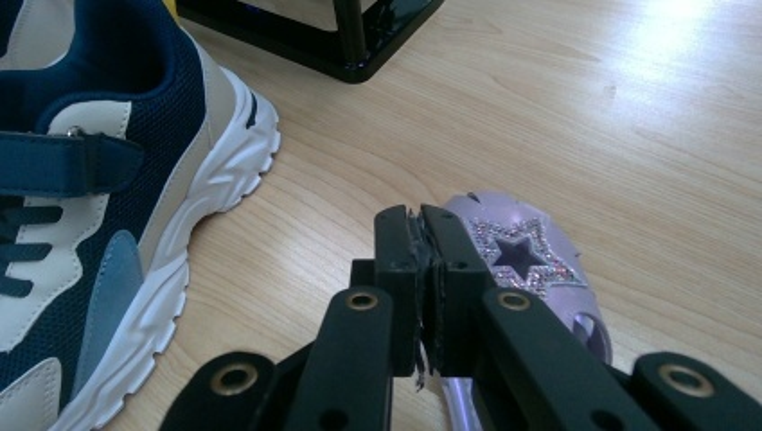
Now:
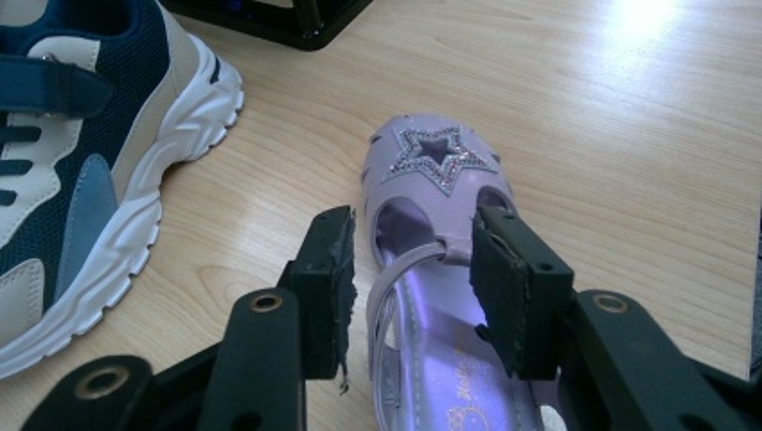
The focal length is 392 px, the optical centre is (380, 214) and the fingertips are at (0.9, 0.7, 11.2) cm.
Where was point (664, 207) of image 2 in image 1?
out of view
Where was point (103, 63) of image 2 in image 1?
[134, 128]
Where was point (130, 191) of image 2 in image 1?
[157, 259]
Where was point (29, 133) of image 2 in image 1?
[49, 213]
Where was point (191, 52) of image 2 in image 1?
[228, 97]
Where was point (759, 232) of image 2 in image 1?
out of view
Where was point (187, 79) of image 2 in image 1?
[223, 128]
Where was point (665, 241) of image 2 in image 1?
out of view
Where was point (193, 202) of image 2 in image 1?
[223, 264]
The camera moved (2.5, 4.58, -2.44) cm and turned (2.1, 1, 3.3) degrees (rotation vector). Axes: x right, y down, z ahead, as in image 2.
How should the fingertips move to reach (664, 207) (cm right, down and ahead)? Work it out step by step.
In image 1: out of view, so can't triangulate
Depth by eye ≈ 19.9 cm
Right of the camera ≈ 14.6 cm
Down from the camera ≈ -0.4 cm
Offset = (right, down, depth) − fingertips = (14.6, -0.4, 19.9) − (0.9, 0.7, 11.2) = (13.7, -1.1, 8.7) cm
Is that point where the fingertips would close? no
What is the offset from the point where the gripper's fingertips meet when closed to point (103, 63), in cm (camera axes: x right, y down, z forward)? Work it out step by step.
In image 1: (134, 128)
Lens distortion: small
Without the rotation = (134, 128) rotated by (-2.1, -1, -3.3) degrees = (122, 157)
Disparity in y = 157 − 63 = 94 px
Pixels from centre = 157 − 214 = -57 px
Depth = (focal length × move down − pixels from centre × move ahead) / disparity = (392 × 4.58 − (-57) × (-2.44)) / 94 = (1795.36 − 139.08) / 94 = 1656.28 / 94 = 17.6 cm
Right of the camera = (x − centre x) × depth / focal length = (103 − 380) × 17.6 / 392 = -12.4 cm
Down from the camera = (y − centre y) × depth / focal length = (63 − 214) × 17.6 / 392 = -6.8 cm
Offset = (right, down, depth) − fingertips = (-12.4, -6.8, 17.6) − (0.9, 0.7, 11.2) = (-13.3, -7.5, 6.4) cm
Is that point where the fingertips would close? no
